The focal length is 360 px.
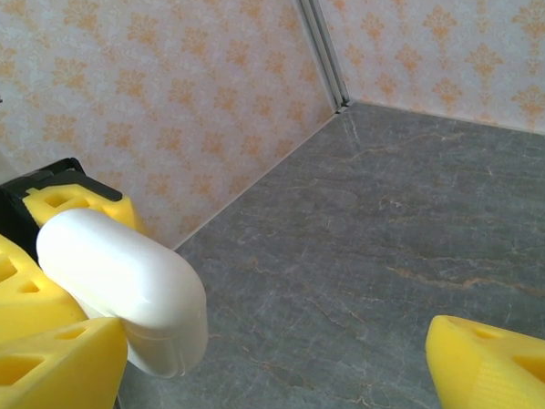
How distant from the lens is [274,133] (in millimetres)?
837

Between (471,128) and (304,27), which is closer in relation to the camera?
(471,128)

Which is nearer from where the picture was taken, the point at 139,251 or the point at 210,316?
the point at 139,251

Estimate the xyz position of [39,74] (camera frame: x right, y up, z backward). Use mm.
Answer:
(-368, 206, -557)

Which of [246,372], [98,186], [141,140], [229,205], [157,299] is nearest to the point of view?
[157,299]

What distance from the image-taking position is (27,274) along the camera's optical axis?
0.363 feet

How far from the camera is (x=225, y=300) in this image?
554mm

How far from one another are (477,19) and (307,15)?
357 millimetres

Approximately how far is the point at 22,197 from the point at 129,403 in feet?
1.487

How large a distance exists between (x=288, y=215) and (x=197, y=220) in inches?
10.33

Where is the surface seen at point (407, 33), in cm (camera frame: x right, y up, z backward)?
(24.2, 30.6, -62.4)

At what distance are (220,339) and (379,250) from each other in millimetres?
257

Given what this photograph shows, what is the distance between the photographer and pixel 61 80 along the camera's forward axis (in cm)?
57.6

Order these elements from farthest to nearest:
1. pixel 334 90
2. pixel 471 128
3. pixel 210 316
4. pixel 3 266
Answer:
pixel 334 90
pixel 471 128
pixel 210 316
pixel 3 266

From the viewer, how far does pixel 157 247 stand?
100 millimetres

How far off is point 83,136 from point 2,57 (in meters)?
0.155

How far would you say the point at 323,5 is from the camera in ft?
2.425

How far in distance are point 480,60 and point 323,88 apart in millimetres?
382

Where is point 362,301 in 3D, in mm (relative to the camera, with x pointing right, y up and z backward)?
(114, -124, -453)

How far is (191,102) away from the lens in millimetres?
705

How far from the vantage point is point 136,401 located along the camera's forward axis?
0.490 meters

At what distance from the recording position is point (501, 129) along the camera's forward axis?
56.5 centimetres

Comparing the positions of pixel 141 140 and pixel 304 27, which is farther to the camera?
pixel 304 27
